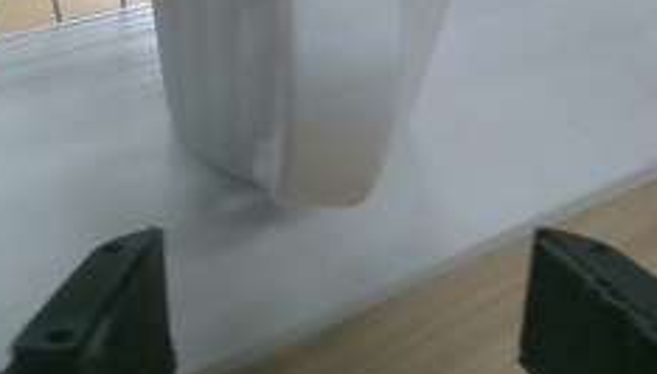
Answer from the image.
[request] For this image, determine the depth of the spot at pixel column 619, row 358. Give it in mm. Return JSON.
[reply] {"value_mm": 79}
[request] Camera-wise, the spot at pixel column 65, row 32 or the spot at pixel column 287, row 52, which is closer? Return JSON.
[reply] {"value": "spot at pixel column 287, row 52"}
[request] Quick one: depth of the spot at pixel column 259, row 209? Give it in mm. Return JSON.
[reply] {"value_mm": 183}
[request] Tell me how far into the scene the spot at pixel column 203, row 310 sits, measured from the camera. Give it in mm. Return JSON.
[reply] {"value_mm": 160}
[request] Tell me how far into the scene the spot at pixel column 641, row 237 sits, measured from the camera. Give it in mm. Return JSON.
[reply] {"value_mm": 218}
[request] depth from camera for the spot at pixel column 223, row 316
Give it in mm. Return JSON.
[reply] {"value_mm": 159}
[request] What's the straight distance from the spot at pixel column 259, row 209 over to the spot at pixel column 287, row 52? Give it in mm. Return JSON.
[reply] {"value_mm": 80}
